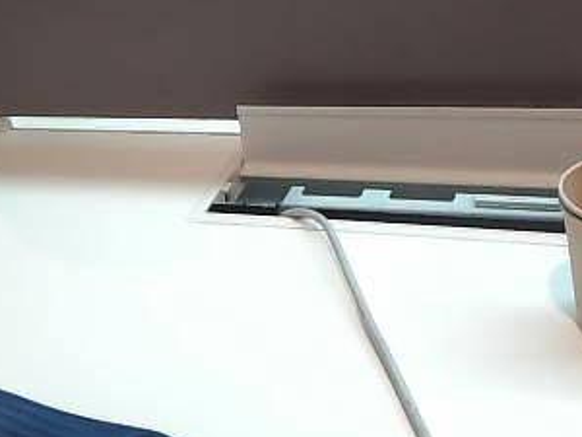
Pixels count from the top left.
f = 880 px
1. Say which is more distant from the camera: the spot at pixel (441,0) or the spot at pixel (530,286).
spot at pixel (441,0)
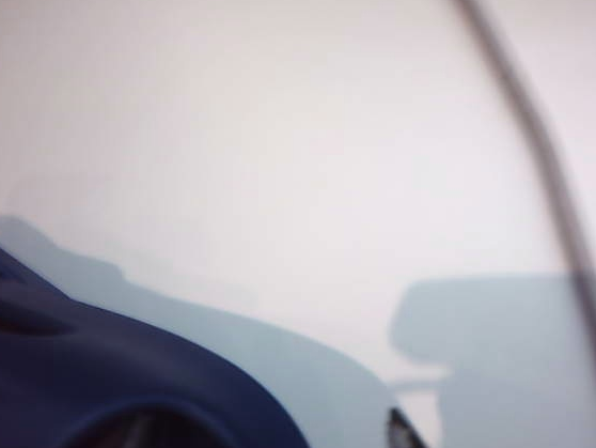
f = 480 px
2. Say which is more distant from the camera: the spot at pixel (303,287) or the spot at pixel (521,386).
spot at pixel (303,287)
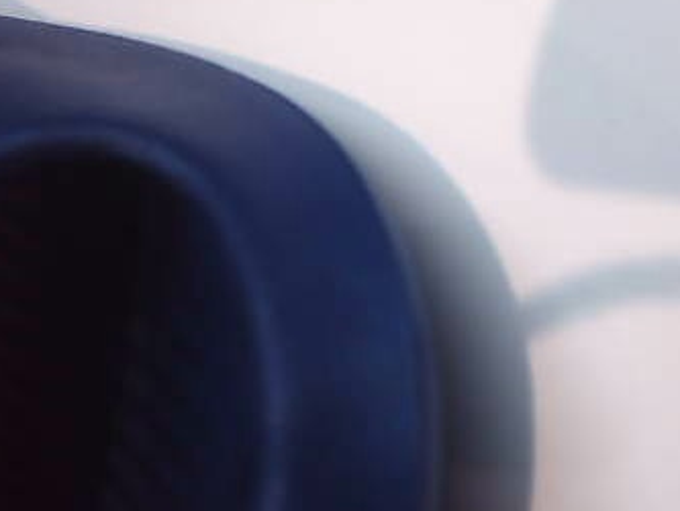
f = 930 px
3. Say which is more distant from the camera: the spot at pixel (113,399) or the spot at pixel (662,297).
spot at pixel (113,399)
